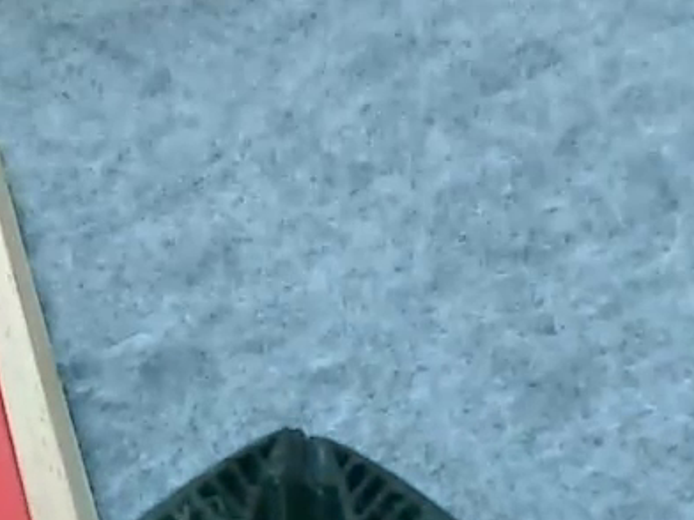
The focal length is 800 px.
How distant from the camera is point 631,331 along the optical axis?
155 millimetres

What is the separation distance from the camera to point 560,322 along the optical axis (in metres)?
0.159

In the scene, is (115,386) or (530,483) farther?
(115,386)

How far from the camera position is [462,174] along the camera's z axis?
17.6 centimetres

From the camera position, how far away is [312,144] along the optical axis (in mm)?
189

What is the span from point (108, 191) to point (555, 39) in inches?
4.39

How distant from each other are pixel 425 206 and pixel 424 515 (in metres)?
0.086

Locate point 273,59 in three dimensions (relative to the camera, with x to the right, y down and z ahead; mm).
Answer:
(-18, -50, 201)

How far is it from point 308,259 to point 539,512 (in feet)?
0.235

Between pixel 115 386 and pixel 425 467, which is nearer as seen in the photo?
pixel 425 467

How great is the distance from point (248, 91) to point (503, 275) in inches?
3.13

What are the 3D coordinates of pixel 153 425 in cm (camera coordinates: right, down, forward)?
(-4.1, 3.5, 17.0)

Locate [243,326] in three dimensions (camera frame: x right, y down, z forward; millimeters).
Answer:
(-23, 15, 174)

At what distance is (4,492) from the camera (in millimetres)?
162

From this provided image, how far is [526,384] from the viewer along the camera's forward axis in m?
0.155

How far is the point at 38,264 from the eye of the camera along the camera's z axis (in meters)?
0.194

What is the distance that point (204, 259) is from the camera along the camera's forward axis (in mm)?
183

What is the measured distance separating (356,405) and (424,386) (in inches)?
0.56

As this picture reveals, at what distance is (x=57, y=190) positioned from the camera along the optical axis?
202 mm

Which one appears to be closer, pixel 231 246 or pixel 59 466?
pixel 59 466

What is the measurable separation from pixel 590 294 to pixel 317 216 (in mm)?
62
